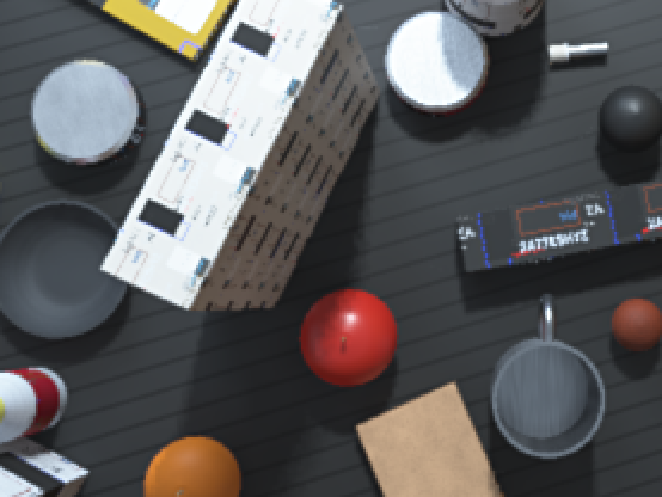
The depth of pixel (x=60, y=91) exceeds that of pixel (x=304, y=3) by 27 centimetres.
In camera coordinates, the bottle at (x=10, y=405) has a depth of 88 centimetres.
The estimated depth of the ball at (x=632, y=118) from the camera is 86 centimetres.
